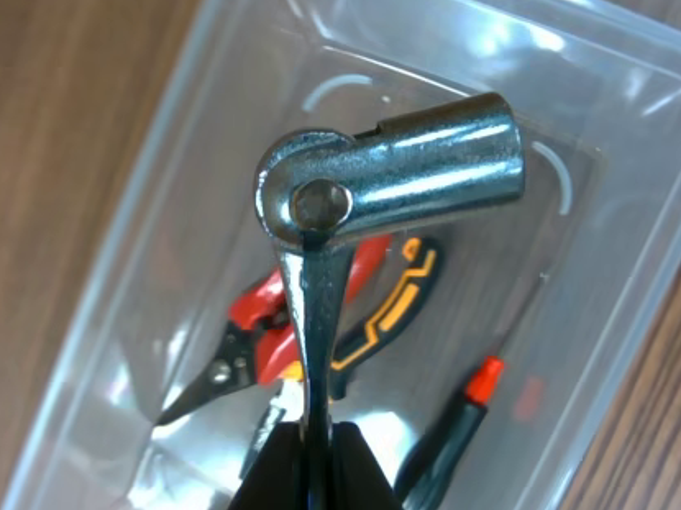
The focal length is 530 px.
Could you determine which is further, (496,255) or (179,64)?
(179,64)

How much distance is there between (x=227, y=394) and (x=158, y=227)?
104mm

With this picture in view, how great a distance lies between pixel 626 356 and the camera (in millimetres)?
261

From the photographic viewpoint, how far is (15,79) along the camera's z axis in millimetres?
325

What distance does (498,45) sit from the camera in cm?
27.1

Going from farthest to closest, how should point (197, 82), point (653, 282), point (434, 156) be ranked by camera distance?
point (197, 82)
point (653, 282)
point (434, 156)

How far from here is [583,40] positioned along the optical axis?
0.864 ft

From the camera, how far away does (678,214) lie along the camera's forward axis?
0.840ft

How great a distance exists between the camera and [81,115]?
31.7 centimetres

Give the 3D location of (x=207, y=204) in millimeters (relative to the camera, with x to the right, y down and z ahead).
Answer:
(-76, -29, 301)

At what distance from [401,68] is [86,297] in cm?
22.6

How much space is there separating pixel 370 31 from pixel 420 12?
28 mm

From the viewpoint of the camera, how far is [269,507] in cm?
6.3

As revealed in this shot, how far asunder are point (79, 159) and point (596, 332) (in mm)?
304

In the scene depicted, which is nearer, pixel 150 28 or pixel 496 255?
pixel 496 255

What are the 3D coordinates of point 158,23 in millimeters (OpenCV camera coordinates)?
(-106, -135, 307)

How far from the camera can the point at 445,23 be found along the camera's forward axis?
27.6cm

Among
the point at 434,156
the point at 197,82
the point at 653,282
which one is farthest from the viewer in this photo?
the point at 197,82

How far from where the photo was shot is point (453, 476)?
266mm

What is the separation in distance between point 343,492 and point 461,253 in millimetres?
219

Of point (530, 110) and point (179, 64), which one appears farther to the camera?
point (179, 64)

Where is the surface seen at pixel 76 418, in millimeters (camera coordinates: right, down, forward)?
(-162, 101, 319)

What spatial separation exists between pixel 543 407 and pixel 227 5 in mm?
274
